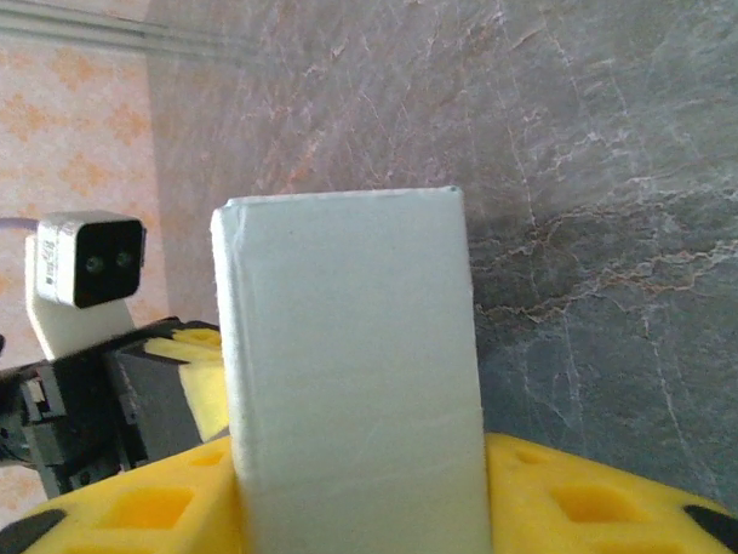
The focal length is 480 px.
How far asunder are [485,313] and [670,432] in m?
0.060

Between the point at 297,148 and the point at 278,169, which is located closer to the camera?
the point at 297,148

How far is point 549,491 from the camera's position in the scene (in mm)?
68

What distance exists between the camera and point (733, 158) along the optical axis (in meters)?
0.091

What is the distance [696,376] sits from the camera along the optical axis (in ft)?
0.329

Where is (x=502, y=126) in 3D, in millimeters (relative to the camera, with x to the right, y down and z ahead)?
(39, -44, 138)

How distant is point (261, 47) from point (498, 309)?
235 millimetres

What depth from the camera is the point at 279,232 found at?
7.5 cm

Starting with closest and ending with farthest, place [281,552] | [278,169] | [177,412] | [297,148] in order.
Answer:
[281,552]
[177,412]
[297,148]
[278,169]

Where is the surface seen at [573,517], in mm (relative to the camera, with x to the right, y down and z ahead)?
(31, 36, 70)

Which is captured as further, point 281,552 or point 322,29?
point 322,29

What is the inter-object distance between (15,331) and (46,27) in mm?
401

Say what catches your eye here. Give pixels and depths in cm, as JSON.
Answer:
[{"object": "paper box", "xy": [347, 366], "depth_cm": 7.6}]

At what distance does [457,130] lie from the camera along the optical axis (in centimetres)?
15.4

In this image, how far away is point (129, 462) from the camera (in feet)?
0.717

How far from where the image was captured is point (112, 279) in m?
0.226

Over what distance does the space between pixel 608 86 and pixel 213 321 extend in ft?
1.391

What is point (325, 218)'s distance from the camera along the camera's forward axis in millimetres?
76
